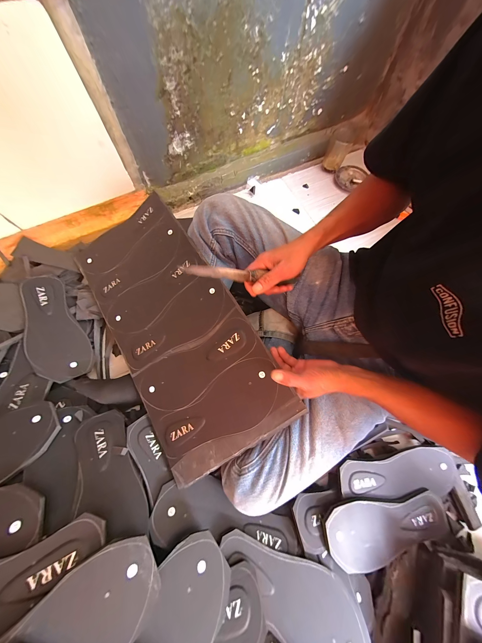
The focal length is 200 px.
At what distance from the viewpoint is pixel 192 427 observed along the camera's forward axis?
0.357 metres

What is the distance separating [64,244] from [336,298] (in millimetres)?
696

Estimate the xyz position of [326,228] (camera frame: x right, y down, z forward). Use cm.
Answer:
(14.1, -15.2, 33.4)

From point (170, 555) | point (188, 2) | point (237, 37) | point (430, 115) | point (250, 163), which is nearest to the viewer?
point (430, 115)

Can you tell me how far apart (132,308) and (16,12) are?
43.9 centimetres

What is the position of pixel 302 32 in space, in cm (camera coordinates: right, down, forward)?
(13.7, -64.8, 45.7)

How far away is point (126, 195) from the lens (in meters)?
0.565

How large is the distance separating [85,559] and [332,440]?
369 mm

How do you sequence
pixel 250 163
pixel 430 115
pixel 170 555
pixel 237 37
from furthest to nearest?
1. pixel 250 163
2. pixel 237 37
3. pixel 170 555
4. pixel 430 115

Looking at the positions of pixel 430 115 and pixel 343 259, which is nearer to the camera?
pixel 430 115

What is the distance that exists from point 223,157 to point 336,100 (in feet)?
1.282

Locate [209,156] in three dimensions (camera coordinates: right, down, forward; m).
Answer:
(-0.091, -0.476, 0.588)

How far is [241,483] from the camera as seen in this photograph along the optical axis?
316 mm

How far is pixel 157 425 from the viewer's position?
0.372m

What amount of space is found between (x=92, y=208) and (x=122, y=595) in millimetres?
745

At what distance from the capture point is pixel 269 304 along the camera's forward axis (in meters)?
0.475

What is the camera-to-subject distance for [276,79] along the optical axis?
50.9 cm

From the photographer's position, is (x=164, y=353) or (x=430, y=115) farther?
(x=164, y=353)

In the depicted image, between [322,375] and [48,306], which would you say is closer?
[322,375]

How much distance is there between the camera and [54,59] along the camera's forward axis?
0.334 metres

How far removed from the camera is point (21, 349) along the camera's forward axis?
16.63 inches

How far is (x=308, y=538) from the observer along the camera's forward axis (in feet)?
1.153

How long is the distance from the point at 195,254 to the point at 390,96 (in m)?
0.820
